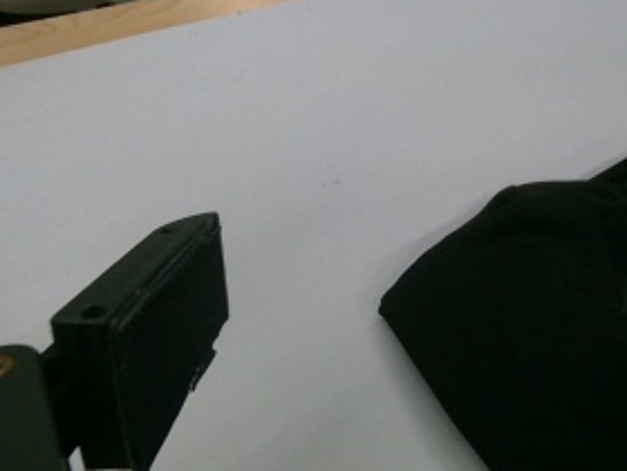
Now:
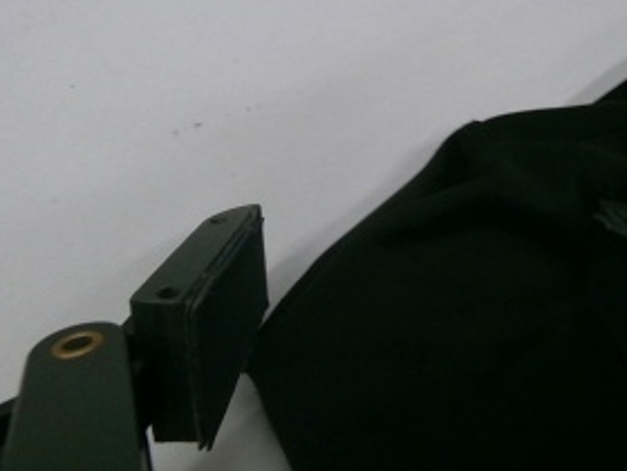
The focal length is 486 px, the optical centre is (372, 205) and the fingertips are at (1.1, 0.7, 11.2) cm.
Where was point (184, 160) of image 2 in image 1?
[330, 201]
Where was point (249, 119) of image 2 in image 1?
[368, 180]
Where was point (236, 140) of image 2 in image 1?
[360, 192]
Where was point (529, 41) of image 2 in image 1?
[543, 145]
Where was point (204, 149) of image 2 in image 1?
[342, 196]
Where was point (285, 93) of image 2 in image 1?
[389, 166]
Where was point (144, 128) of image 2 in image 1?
[303, 182]
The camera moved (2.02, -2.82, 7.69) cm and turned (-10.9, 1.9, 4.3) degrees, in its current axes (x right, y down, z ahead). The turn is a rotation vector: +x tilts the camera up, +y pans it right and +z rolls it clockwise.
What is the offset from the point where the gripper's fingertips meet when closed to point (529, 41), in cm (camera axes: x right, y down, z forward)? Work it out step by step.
Match in image 1: (543, 145)
Lens distortion: small
Corrected for the turn = (543, 145) rotated by (10.9, -1.9, -4.3) degrees = (524, 36)
Parallax in x = 524 − 529 = -5 px, too small to triangulate
Depth ≈ 16.1 cm
Right of the camera = (x − centre x) × depth ÷ focal length = (529 − 372) × 16.1 ÷ 486 = 5.2 cm
Down from the camera = (y − centre y) × depth ÷ focal length = (41 − 205) × 16.1 ÷ 486 = -5.4 cm
From the fingertips = (right, down, depth) − fingertips = (5.2, -5.4, 16.1) − (1.1, 0.7, 11.2) = (4.1, -6.1, 4.9) cm
Is that point where the fingertips would close? no
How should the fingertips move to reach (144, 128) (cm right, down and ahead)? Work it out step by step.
Match in image 1: (303, 182)
Lens distortion: small
Corrected for the turn = (303, 182) rotated by (10.9, -1.9, -4.3) degrees = (279, 93)
Parallax in x = 279 − 144 = 135 px
Pixels from centre = 279 − 372 = -93 px
Depth = (focal length × move right − pixels from centre × move ahead) ÷ parallax = (486 × 2.02 − (-93) × 7.69) ÷ 135 = (981.72 − (-715.17)) ÷ 135 = 1696.89 ÷ 135 = 12.6 cm
Right of the camera = (x − centre x) × depth ÷ focal length = (144 − 372) × 12.6 ÷ 486 = -5.9 cm
Down from the camera = (y − centre y) × depth ÷ focal length = (128 − 205) × 12.6 ÷ 486 = -2.0 cm
From the fingertips = (right, down, depth) − fingertips = (-5.9, -2.0, 12.6) − (1.1, 0.7, 11.2) = (-7.0, -2.7, 1.4) cm
Is that point where the fingertips would close? no
